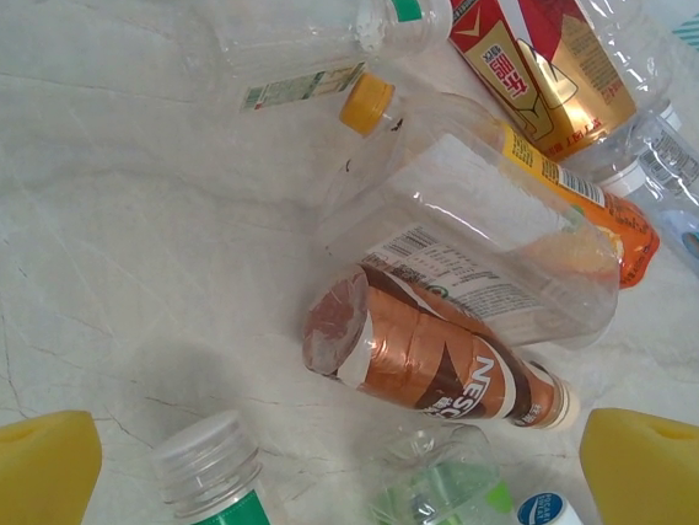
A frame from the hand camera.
> How far away does pixel 449,23 sit from the point where this was shot?
~29.7 cm
> How far away does pixel 479,437 sit from the point where this was shot?
~22.7 cm
> How far away does pixel 235,349 sit from the point where this was shot?
~23.9 cm
> How far away does pixel 168,523 sit from the point where this was shot?
~21.0 cm
